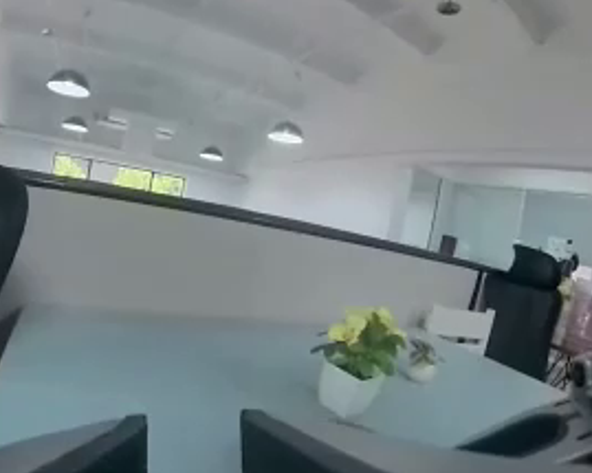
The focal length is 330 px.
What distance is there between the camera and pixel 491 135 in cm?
365.7

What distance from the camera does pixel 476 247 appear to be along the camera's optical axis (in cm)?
482.0

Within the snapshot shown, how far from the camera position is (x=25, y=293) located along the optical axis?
472mm

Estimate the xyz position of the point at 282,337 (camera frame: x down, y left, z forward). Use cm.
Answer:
(22.3, 2.4, 72.3)

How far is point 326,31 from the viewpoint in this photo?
3.962 m

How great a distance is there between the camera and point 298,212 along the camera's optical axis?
5.627m

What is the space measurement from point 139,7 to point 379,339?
14.804 feet

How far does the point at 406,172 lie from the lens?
462.0 cm

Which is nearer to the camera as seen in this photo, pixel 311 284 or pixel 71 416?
pixel 71 416

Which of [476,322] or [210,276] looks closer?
[210,276]

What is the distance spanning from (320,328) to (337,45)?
4363mm

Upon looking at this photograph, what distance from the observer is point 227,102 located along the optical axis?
549.1 centimetres

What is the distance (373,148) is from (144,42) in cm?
354.3

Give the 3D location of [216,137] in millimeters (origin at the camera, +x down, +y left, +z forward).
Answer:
(-1836, 1387, 5835)

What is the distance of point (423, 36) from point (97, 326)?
4657 millimetres

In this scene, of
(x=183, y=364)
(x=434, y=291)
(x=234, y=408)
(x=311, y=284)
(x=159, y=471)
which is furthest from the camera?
(x=434, y=291)

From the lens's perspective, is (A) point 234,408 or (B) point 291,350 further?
(B) point 291,350

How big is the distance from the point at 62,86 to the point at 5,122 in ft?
7.662

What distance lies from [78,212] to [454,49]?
15.599ft

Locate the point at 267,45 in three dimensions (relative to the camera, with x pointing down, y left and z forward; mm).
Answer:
(-2579, 271, 4172)

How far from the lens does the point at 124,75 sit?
4479 mm

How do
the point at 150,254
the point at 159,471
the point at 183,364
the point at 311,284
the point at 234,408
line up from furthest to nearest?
1. the point at 311,284
2. the point at 150,254
3. the point at 183,364
4. the point at 234,408
5. the point at 159,471

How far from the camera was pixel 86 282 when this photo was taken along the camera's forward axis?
0.544m
